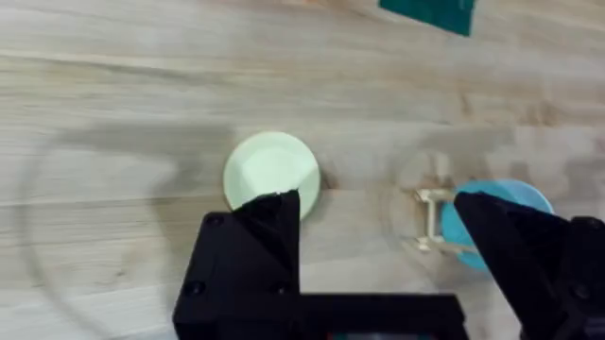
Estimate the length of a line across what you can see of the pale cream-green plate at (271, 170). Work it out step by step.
Physical span ≈ 11.7 cm
Edge pixels: (224, 166), (321, 180)
Apparent span = √((321 - 224)² + (180 - 166)²) = 98 px
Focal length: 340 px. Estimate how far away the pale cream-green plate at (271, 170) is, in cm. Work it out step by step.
Distance from the camera = focal length × physical span / apparent span = 340 × 11.7 / 98 = 40.6 cm
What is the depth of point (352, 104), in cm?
44.8
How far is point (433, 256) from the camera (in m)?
0.499
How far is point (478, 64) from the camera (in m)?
0.527
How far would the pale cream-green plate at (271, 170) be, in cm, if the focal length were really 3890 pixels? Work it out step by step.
Distance from the camera = focal length × physical span / apparent span = 3890 × 11.7 / 98 = 464.4 cm
